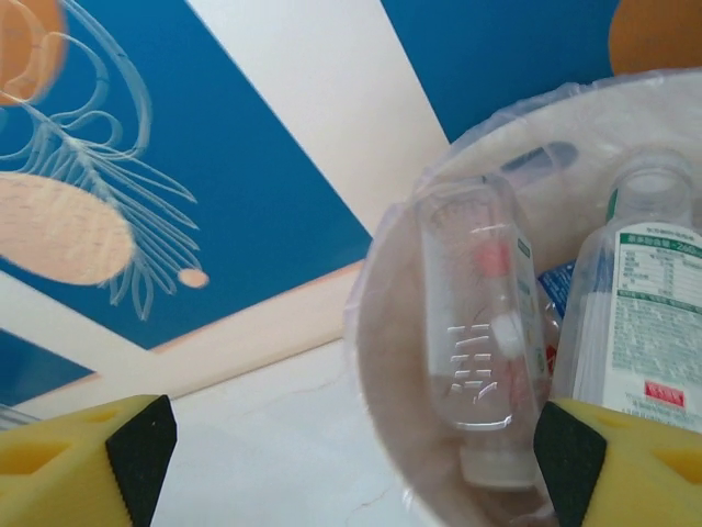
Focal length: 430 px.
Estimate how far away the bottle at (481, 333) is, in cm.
23.4
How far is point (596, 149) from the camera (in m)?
0.285
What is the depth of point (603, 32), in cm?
34.3
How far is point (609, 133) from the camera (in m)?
0.274
